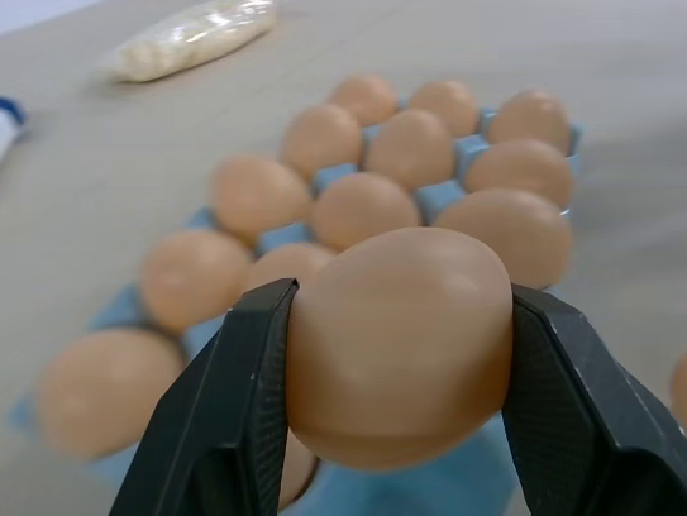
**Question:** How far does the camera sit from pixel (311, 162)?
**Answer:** Roughly 22.3 cm

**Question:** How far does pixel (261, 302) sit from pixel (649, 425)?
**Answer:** Roughly 5.9 cm

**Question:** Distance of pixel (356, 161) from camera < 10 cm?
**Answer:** No

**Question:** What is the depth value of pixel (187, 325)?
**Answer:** Roughly 16.0 cm

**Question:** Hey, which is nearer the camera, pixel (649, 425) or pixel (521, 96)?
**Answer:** Pixel (649, 425)

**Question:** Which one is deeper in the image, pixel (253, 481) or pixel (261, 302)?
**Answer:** Pixel (261, 302)

